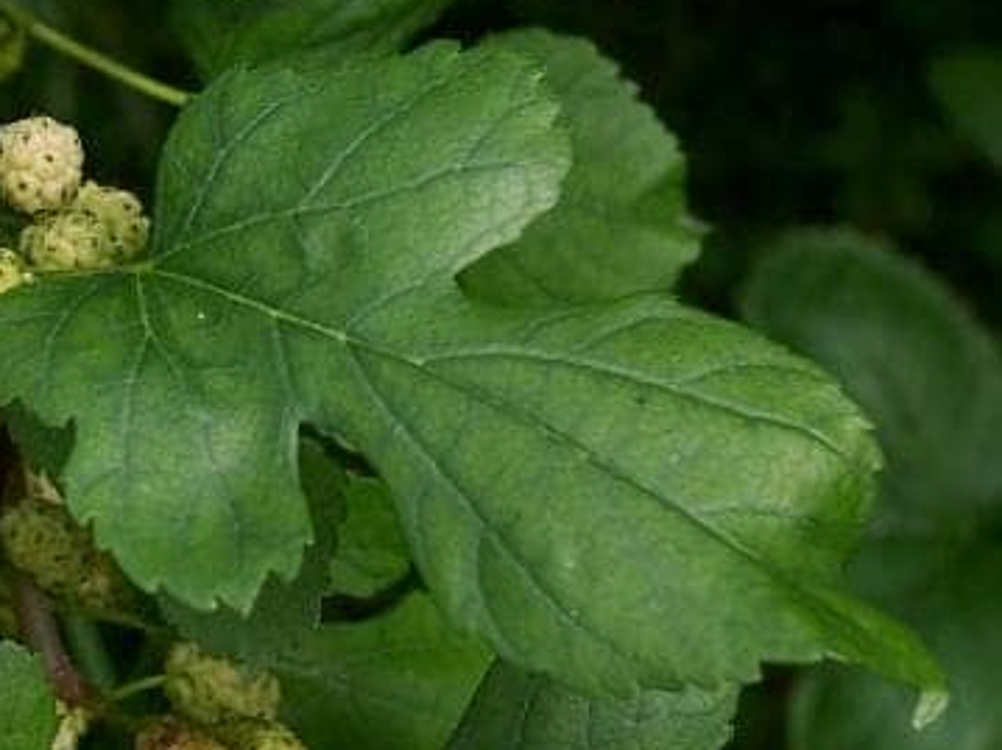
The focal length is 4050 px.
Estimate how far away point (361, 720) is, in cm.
48.7
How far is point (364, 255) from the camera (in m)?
0.43
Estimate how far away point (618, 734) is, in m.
0.45
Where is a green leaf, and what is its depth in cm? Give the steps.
Position in the image: (445, 388)
Endpoints: (43, 280), (930, 664)
Span in the image = sqrt((930 - 43)^2 + (664 - 280)^2) = 967 px
True span: about 10.0 cm
Distance from the camera = focal length * true span / span in the image = 4050 * 10.0 / 967 = 41.9 cm
